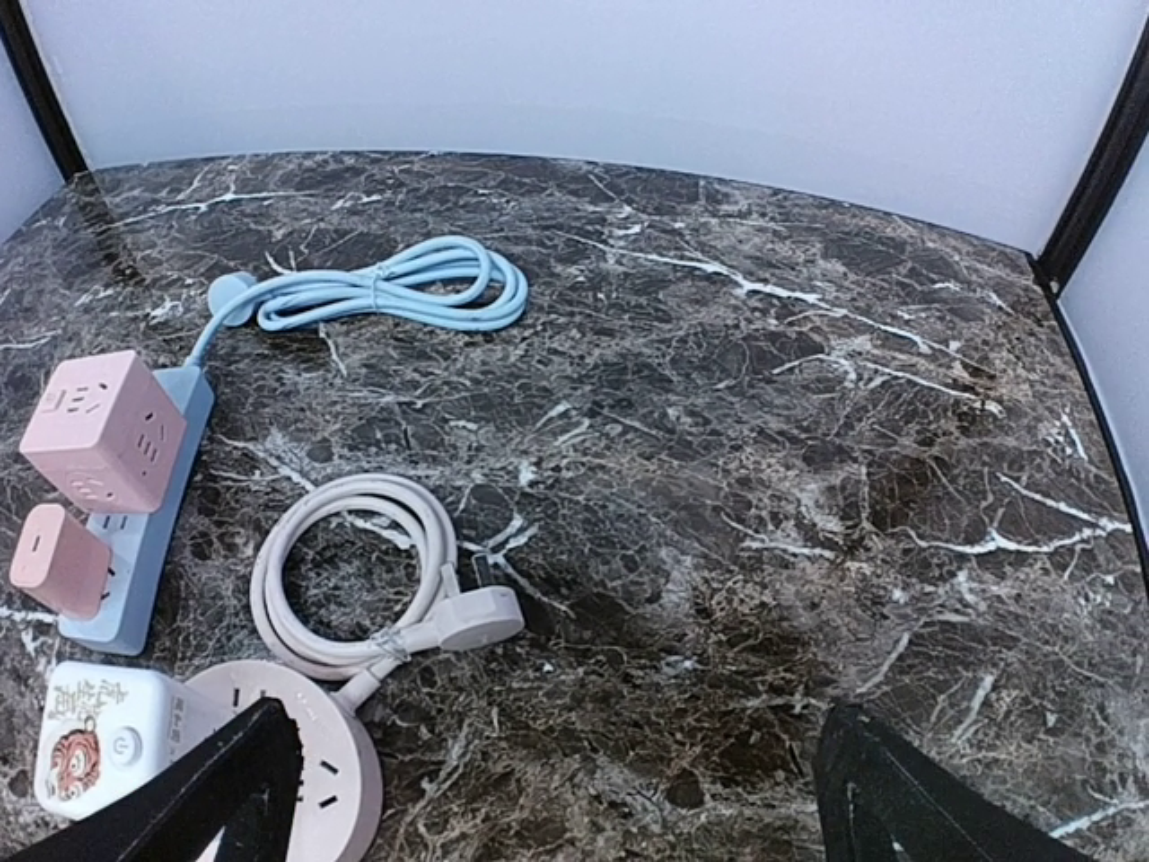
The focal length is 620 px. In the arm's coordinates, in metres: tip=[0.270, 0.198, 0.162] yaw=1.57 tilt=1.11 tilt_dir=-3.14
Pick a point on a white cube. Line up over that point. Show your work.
White cube: pixel (99, 737)
Spot straight below the gripper: (563, 802)
Gap right in the image ≈ -0.150 m
Gap up in the image ≈ -0.006 m, ignoring height (the point only appears above the landing spot because of the viewpoint)
Image right, in the arm's axes = (cos(yaw), sin(yaw)) = (cos(1.57), sin(1.57)) = (0.001, 1.000)
Image up, in the arm's axes = (-sin(yaw), cos(yaw)) = (-1.000, 0.001)
Move = gap right × image right + gap up × image up = -0.150 × (0.001, 1.000) + (-0.006) × (-1.000, 0.001) = (0.006, -0.150) m
Goal = tip + move = (0.270, 0.198) + (0.006, -0.150) = (0.276, 0.048) m
Length of the move = √(0.006² + (-0.150)²) = 0.150 m
Already lined up (within 0.02 m)? 0.150 ≥ 0.02, so no
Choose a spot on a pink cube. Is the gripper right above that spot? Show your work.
Pink cube: pixel (105, 428)
Spot straight below the gripper: (563, 802)
Gap right in the image ≈ -0.204 m
Gap up in the image ≈ 0.123 m
Image right, in the arm's axes = (cos(yaw), sin(yaw)) = (cos(1.57), sin(1.57)) = (0.001, 1.000)
Image up, in the arm's axes = (-sin(yaw), cos(yaw)) = (-1.000, 0.001)
Move = gap right × image right + gap up × image up = -0.204 × (0.001, 1.000) + 0.123 × (-1.000, 0.001) = (-0.123, -0.204) m
Goal = tip + move = (0.270, 0.198) + (-0.123, -0.204) = (0.147, -0.006) m
Length of the move = √((-0.123)² + (-0.204)²) = 0.238 m
Lined up (within 0.02 m)? 0.238 ≥ 0.02, so no
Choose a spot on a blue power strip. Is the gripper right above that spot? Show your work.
Blue power strip: pixel (133, 584)
Spot straight below the gripper: (563, 802)
Gap right in the image ≈ -0.209 m
Gap up in the image ≈ 0.075 m
Image right, in the arm's axes = (cos(yaw), sin(yaw)) = (cos(1.57), sin(1.57)) = (0.001, 1.000)
Image up, in the arm's axes = (-sin(yaw), cos(yaw)) = (-1.000, 0.001)
Move = gap right × image right + gap up × image up = -0.209 × (0.001, 1.000) + 0.075 × (-1.000, 0.001) = (-0.075, -0.209) m
Goal = tip + move = (0.270, 0.198) + (-0.075, -0.209) = (0.195, -0.011) m
Length of the move = √((-0.075)² + (-0.209)²) = 0.222 m
Lined up (within 0.02 m)? 0.222 ≥ 0.02, so no
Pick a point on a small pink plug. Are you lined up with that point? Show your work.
Small pink plug: pixel (63, 557)
Spot straight below the gripper: (563, 802)
Gap right in the image ≈ -0.223 m
Gap up in the image ≈ 0.069 m
Image right, in the arm's axes = (cos(yaw), sin(yaw)) = (cos(1.57), sin(1.57)) = (0.001, 1.000)
Image up, in the arm's axes = (-sin(yaw), cos(yaw)) = (-1.000, 0.001)
Move = gap right × image right + gap up × image up = -0.223 × (0.001, 1.000) + 0.069 × (-1.000, 0.001) = (-0.069, -0.223) m
Goal = tip + move = (0.270, 0.198) + (-0.069, -0.223) = (0.201, -0.025) m
Length of the move = √((-0.069)² + (-0.223)²) = 0.233 m
Lined up (within 0.02 m)? 0.233 ≥ 0.02, so no
